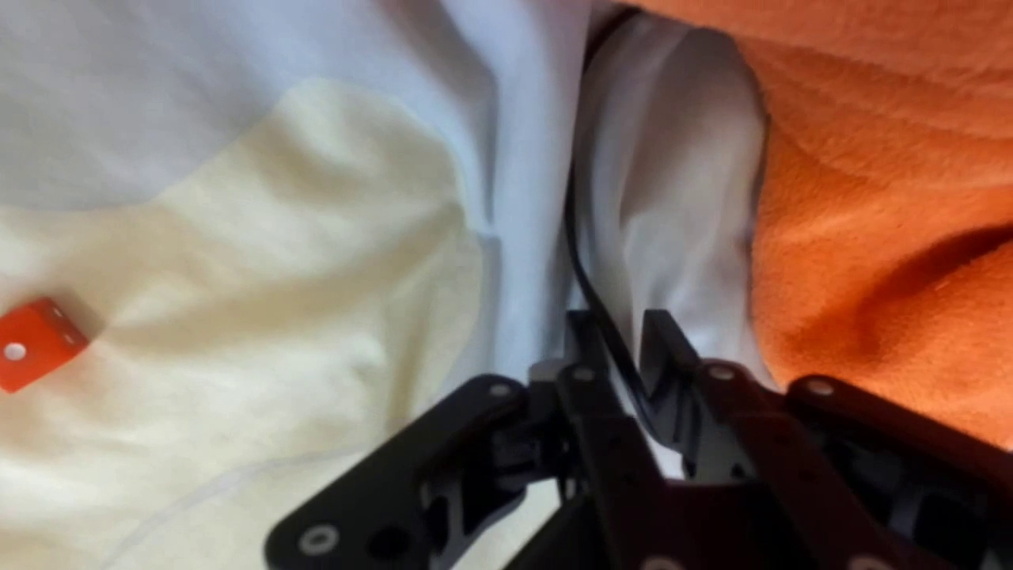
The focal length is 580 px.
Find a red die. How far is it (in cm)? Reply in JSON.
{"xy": [39, 340], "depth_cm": 13.5}
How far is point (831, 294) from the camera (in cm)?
19.8
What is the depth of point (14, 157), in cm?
13.6
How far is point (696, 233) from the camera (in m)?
0.186
